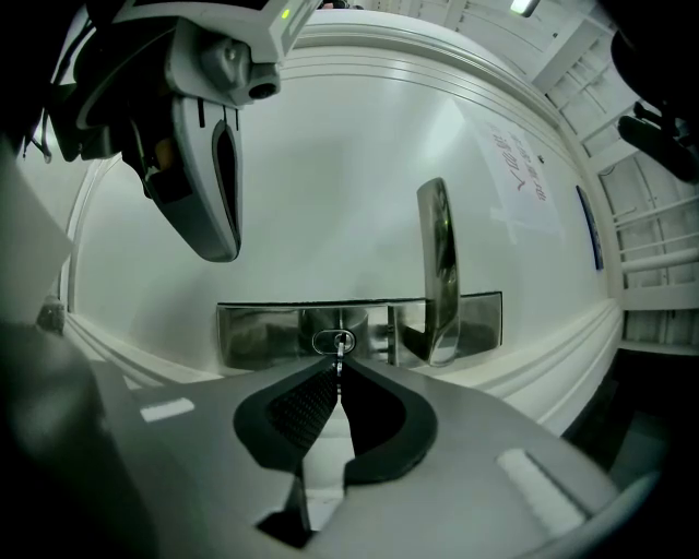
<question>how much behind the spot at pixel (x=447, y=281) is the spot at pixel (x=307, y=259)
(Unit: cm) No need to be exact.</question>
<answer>The spot at pixel (x=307, y=259) sits 7 centimeters further back.</answer>
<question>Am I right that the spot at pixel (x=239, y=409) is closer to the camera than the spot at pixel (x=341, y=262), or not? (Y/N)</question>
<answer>Y</answer>
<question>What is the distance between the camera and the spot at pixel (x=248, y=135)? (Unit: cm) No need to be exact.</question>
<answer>The camera is 17 centimeters from the spot at pixel (x=248, y=135).</answer>
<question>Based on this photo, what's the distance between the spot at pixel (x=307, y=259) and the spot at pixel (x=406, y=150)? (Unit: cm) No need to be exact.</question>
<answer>Looks like 19 centimeters.</answer>
